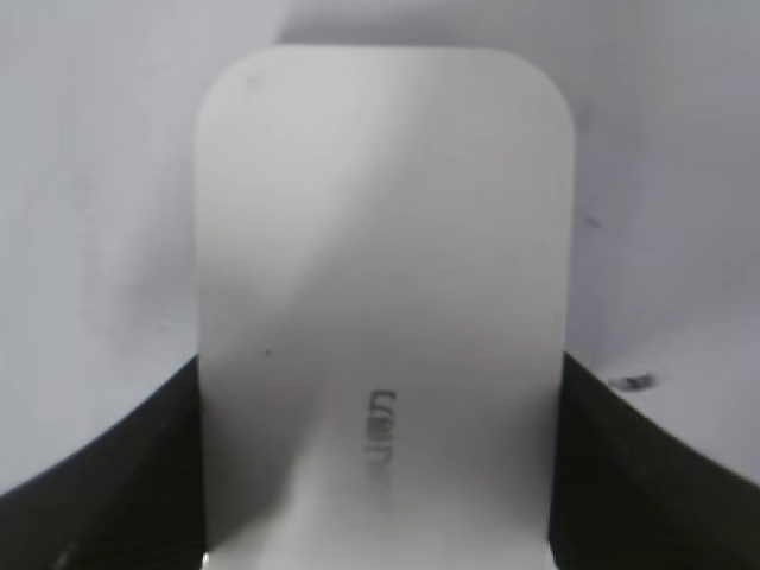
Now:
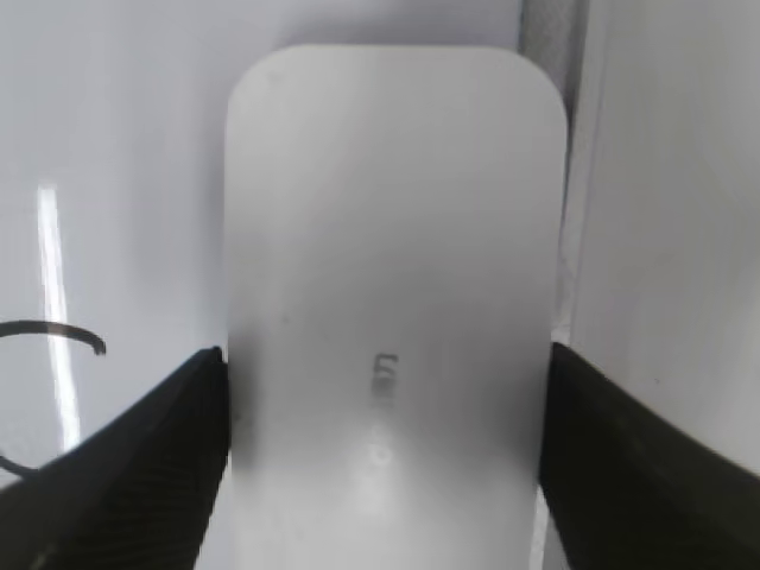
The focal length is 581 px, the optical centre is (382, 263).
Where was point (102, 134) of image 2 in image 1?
out of view
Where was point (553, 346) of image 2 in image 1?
on the gripper
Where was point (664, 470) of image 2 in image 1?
on the gripper
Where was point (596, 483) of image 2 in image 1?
on the gripper
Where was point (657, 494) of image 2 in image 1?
on the gripper
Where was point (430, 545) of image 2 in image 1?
out of view
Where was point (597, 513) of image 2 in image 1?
on the gripper
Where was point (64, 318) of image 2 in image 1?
out of view
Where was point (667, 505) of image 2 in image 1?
on the gripper
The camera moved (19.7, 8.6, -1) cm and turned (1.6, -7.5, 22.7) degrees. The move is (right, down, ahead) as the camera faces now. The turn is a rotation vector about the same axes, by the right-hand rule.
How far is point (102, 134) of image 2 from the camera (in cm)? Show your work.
In image 1: out of view, so can't triangulate
Depth ≈ 13.4 cm
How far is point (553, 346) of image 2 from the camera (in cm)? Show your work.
In image 1: it moves with the camera, so can't triangulate
Depth ≈ 11.6 cm
